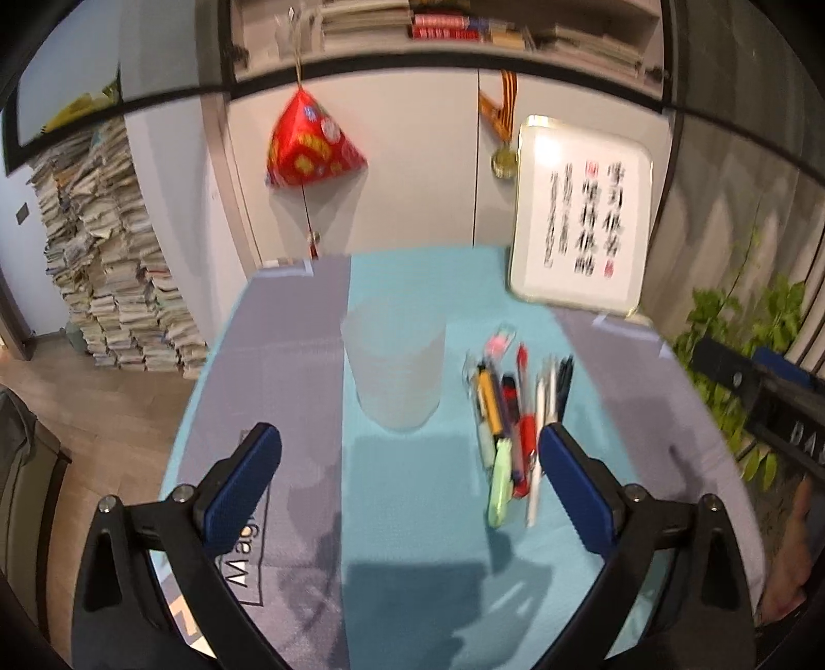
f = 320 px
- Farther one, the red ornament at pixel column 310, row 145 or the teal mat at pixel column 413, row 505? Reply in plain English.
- It would be the red ornament.
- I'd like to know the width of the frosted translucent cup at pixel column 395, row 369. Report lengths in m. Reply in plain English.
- Around 0.070 meters, I'd say.
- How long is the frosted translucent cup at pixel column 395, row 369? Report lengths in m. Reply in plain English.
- around 0.113 meters
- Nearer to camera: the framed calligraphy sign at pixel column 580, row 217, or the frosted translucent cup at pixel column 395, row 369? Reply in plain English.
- The frosted translucent cup, it seems.
